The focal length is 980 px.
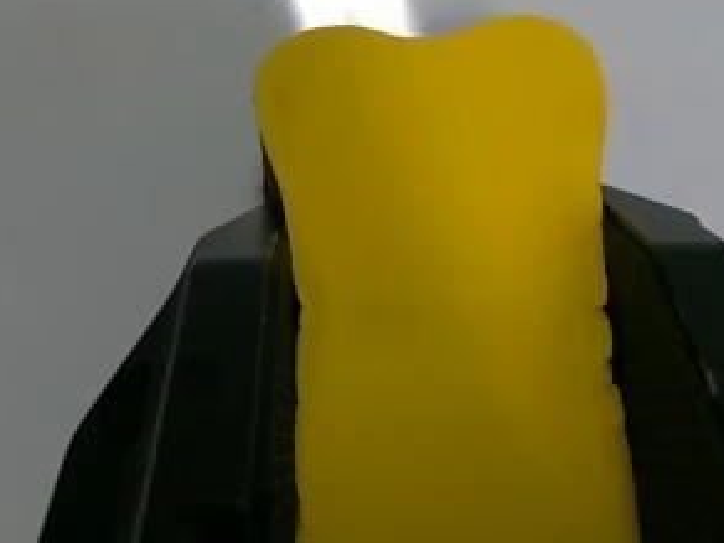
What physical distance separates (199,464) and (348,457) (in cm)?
1.6

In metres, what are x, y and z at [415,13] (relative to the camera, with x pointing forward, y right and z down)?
(0.115, 0.006, -0.031)

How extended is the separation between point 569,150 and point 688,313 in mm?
21

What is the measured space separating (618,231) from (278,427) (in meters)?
0.034

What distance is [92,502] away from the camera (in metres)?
0.063

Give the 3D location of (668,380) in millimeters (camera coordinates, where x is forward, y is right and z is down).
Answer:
(72, 22, 8)

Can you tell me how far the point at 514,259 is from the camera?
8.2 cm

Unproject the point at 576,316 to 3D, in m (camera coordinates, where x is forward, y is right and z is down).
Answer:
(0.082, 0.018, 0.003)

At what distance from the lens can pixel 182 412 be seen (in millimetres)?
66

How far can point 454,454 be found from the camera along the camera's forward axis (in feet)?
0.251

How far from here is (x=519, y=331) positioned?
8.0 centimetres

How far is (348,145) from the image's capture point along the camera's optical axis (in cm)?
8.5

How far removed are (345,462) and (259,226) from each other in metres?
0.022

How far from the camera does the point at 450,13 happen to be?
4.54 inches

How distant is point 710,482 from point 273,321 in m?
0.032

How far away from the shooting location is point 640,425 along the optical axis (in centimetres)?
7.6

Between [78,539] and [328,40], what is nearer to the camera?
[78,539]

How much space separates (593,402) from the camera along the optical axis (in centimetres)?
7.9
